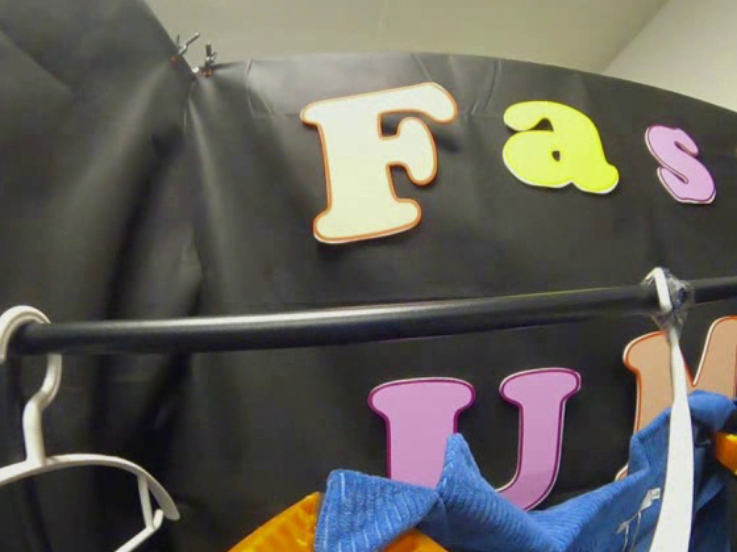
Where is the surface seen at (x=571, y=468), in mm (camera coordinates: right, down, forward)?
(323, 331, 534)

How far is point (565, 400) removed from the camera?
0.552 meters

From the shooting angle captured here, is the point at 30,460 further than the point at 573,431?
No

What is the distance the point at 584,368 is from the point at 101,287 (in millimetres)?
664

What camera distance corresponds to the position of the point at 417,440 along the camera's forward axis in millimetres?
561

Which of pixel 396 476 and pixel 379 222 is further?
pixel 379 222

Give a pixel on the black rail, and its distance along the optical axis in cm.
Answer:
(337, 322), 18.0 cm

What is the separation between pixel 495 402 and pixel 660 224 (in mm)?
488

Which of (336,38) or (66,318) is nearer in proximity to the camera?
(66,318)

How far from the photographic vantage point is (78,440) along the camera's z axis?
30.0 cm

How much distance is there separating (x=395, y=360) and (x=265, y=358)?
7.46 inches

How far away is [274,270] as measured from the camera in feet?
2.081

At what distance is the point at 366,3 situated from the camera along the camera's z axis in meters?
1.457

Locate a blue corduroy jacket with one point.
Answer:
(534,535)

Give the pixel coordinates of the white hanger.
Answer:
[666,502]

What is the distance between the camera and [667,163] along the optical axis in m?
0.685

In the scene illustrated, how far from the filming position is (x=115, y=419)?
0.374m

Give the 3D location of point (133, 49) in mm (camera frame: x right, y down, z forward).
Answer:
(-367, -427, 507)

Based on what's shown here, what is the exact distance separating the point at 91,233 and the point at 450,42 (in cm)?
192.8

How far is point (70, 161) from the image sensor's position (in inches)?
14.63
